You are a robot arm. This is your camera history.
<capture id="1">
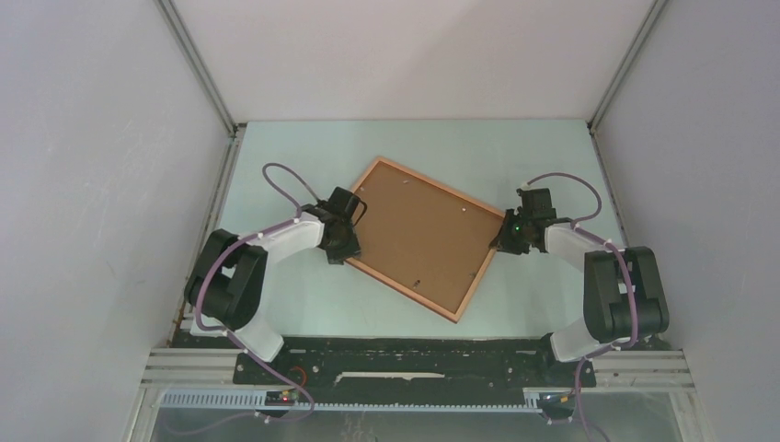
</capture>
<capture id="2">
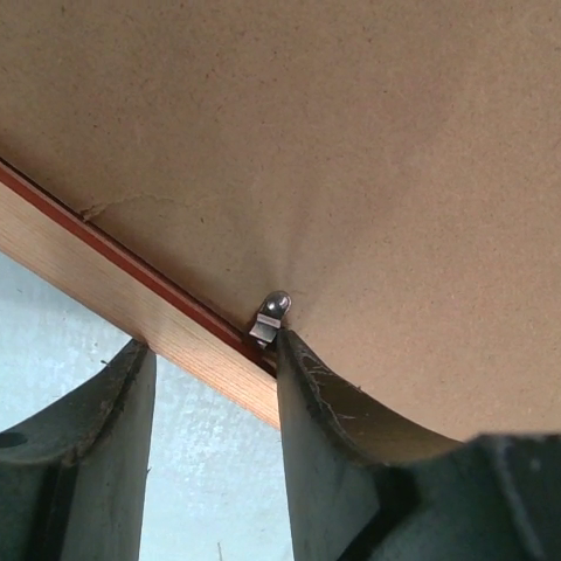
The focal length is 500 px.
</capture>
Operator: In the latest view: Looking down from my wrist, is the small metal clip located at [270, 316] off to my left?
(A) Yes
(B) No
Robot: B
